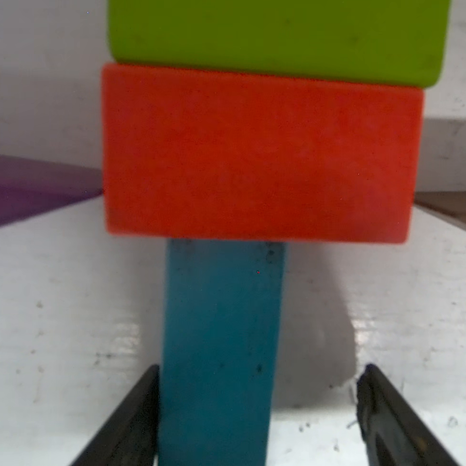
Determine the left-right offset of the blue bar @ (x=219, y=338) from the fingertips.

10 millimetres left.

